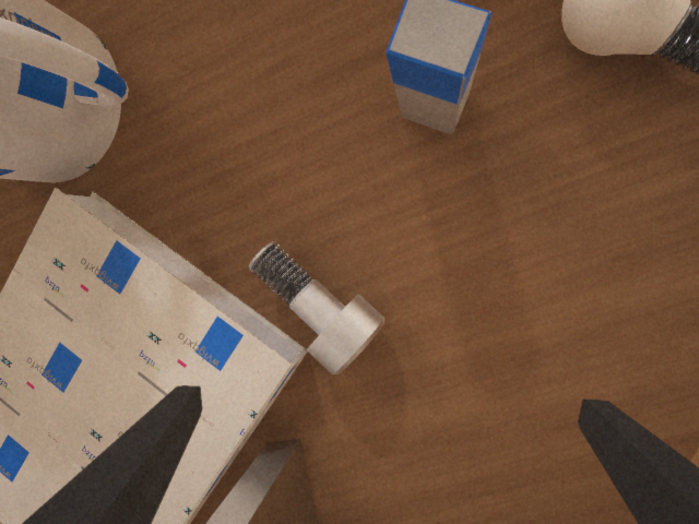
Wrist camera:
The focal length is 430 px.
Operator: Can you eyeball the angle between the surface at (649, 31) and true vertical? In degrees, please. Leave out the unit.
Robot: 42
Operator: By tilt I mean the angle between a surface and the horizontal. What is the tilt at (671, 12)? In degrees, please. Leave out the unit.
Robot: 24
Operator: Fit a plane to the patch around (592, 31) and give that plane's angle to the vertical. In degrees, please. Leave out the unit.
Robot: 25
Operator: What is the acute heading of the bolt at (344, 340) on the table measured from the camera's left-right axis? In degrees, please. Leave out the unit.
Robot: 42
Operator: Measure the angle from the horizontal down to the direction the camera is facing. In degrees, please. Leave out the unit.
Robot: 78
